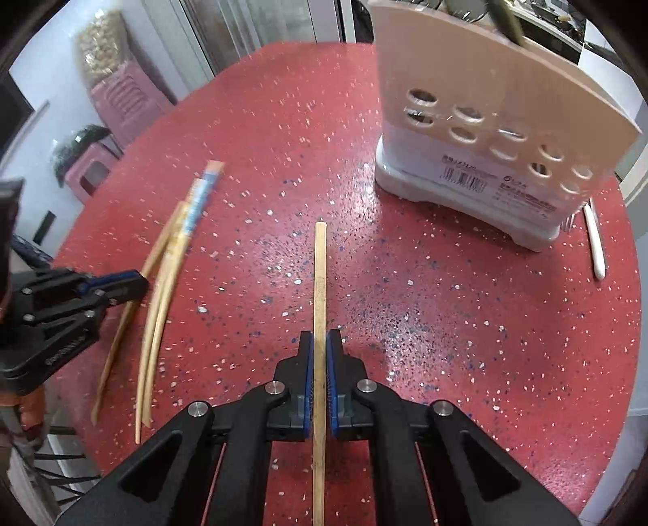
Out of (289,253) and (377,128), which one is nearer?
(289,253)

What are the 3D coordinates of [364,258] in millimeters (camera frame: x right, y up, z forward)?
(29, 11, 152)

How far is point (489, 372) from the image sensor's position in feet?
0.369

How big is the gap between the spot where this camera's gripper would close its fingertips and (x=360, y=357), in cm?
2.4

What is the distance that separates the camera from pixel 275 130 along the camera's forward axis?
0.721 feet

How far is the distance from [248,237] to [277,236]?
2.2 cm

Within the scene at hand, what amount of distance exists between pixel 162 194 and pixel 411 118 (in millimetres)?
239

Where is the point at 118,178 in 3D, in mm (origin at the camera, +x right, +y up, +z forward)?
(-300, 149, 266)

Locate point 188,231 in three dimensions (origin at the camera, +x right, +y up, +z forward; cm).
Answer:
(-10.8, 3.8, 18.6)

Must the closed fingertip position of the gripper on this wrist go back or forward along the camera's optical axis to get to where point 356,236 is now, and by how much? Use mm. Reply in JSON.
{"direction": "forward", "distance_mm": 29}

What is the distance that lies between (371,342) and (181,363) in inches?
4.92

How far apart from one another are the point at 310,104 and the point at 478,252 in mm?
230

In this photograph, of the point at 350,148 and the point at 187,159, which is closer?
the point at 350,148

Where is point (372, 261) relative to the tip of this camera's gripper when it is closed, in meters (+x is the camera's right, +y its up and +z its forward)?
(0.033, 0.046, 0.021)

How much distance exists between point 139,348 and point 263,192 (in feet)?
0.527

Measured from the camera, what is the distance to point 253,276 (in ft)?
0.525

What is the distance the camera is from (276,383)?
0.080 meters

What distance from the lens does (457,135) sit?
3.85 inches

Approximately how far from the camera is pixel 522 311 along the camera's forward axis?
0.394ft

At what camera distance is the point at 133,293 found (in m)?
0.146

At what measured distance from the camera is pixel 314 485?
0.326ft

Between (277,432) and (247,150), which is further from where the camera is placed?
(247,150)

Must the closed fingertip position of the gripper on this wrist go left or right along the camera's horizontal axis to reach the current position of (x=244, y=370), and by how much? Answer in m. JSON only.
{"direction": "left", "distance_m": 0.045}

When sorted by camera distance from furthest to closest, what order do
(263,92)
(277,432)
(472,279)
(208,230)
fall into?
(263,92) → (208,230) → (472,279) → (277,432)

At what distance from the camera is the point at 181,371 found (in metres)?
0.143

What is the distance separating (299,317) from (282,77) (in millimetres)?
349

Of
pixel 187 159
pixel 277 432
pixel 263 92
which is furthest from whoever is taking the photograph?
pixel 263 92
